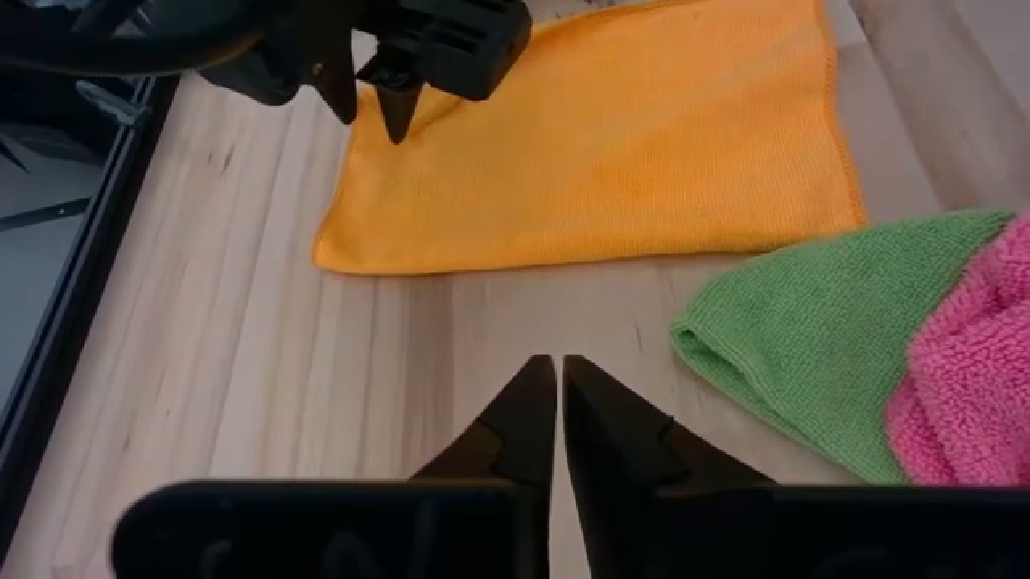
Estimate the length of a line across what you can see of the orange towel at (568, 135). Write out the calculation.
Actual size ≈ 30.2 cm
Edges: (347, 151), (835, 116)
Size in the image = √((835 − 347)² + (151 − 116)²) = 489 px
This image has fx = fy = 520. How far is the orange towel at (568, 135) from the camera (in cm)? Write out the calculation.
Distance = focal length × actual size / size in the image = 520 × 30.2 / 489 = 32.1 cm
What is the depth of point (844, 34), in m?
0.303
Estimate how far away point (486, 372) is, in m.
0.269
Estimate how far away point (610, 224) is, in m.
0.284
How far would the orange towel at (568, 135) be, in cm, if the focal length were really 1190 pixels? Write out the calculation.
Distance = focal length × actual size / size in the image = 1190 × 30.2 / 489 = 73.5 cm
